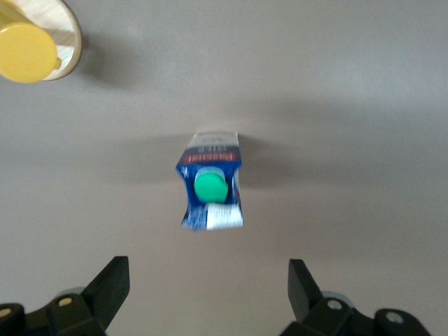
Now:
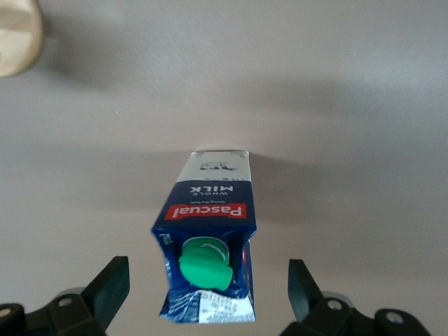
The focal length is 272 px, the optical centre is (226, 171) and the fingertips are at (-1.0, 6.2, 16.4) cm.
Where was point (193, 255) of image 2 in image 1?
[203, 180]
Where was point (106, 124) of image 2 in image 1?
[127, 115]
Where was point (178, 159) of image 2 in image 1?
[183, 140]
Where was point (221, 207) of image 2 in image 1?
[219, 156]
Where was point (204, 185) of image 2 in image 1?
[207, 147]
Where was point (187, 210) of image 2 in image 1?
[197, 157]
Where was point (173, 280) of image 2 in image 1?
[190, 199]
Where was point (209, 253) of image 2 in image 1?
[213, 177]
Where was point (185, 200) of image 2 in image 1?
[195, 153]
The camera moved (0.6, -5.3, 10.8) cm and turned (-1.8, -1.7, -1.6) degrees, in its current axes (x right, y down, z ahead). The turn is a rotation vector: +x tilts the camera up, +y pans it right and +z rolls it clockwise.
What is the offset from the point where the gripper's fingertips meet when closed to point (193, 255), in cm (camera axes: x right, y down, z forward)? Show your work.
In image 1: (203, 180)
Lens distortion: small
Corrected for the turn = (203, 180) rotated by (1.8, 1.7, 1.6) degrees = (211, 171)
Disparity in y = 171 − 255 = -84 px
Pixels from centre = 171 − 171 = 0 px
Depth = (focal length × move down − pixels from centre × move ahead) ÷ disparity = (272 × (-5.3) − 0 × 10.8) ÷ (-84) = (-1441.6 − 0) ÷ (-84) = -1441.6 ÷ (-84) = 17.2 cm
Right of the camera = (x − centre x) × depth ÷ focal length = (193 − 226) × 17.2 ÷ 272 = -2.1 cm
Down from the camera = (y − centre y) × depth ÷ focal length = (255 − 171) × 17.2 ÷ 272 = 5.3 cm
From the fingertips = (right, down, depth) − fingertips = (-2.1, 5.3, 17.2) − (-1.0, 6.2, 16.4) = (-1.1, -0.9, 0.8) cm
Between the fingers? maybe
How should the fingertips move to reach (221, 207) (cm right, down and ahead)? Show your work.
In image 1: (219, 156)
Lens distortion: small
Corrected for the turn = (219, 156) rotated by (1.8, 1.7, 1.6) degrees = (228, 147)
Disparity in y = 147 − 207 = -60 px
Pixels from centre = 147 − 171 = -24 px
Depth = (focal length × move down − pixels from centre × move ahead) ÷ disparity = (272 × (-5.3) − (-24) × 10.8) ÷ (-60) = (-1441.6 − (-259.2)) ÷ (-60) = -1182.4 ÷ (-60) = 19.7 cm
Right of the camera = (x − centre x) × depth ÷ focal length = (221 − 226) × 19.7 ÷ 272 = -0.4 cm
Down from the camera = (y − centre y) × depth ÷ focal length = (207 − 171) × 19.7 ÷ 272 = 2.6 cm
From the fingertips = (right, down, depth) − fingertips = (-0.4, 2.6, 19.7) − (-1.0, 6.2, 16.4) = (0.6, -3.6, 3.3) cm
Between the fingers? no
